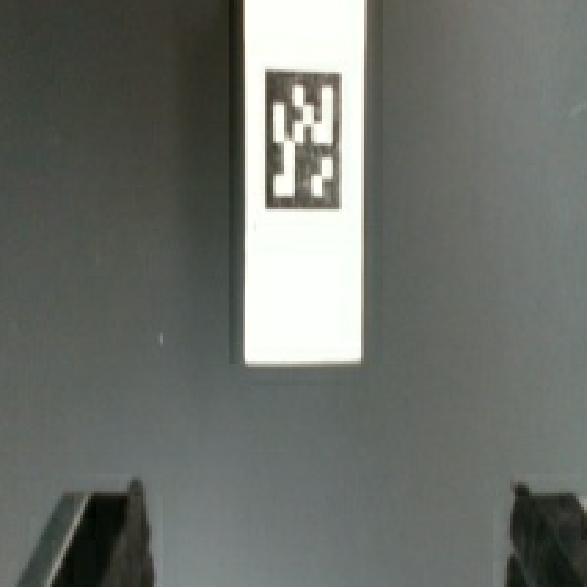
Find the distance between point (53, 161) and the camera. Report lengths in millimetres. 137 millimetres.
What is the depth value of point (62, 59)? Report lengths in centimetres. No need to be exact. 14 centimetres.
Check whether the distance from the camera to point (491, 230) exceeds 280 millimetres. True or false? False.
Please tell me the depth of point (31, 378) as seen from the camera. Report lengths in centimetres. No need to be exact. 14 centimetres.
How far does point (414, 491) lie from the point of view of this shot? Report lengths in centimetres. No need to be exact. 15 centimetres.
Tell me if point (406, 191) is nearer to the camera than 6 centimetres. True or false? False.
